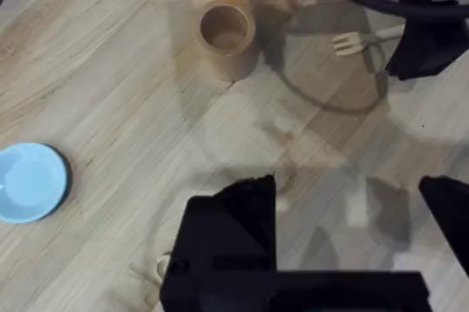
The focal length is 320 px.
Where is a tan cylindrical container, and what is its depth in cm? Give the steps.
Position in the image: (225, 30)
Edge pixels: (199, 43), (253, 38)
Size in the image = sqrt((253 - 199)**2 + (43 - 38)**2) = 54 px
Real size ~ 5.0 cm
Distance from the camera = focal length * real size / size in the image = 320 * 5.0 / 54 = 29.6 cm
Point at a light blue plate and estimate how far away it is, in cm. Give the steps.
Position in the image: (33, 171)
Edge pixels: (33, 143), (33, 220)
Size in the image = 220 - 143 = 77 px
Real size ~ 7.6 cm
Distance from the camera = focal length * real size / size in the image = 320 * 7.6 / 77 = 31.6 cm
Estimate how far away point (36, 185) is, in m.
0.32
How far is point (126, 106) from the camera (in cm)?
33.7
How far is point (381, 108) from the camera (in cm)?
34.7
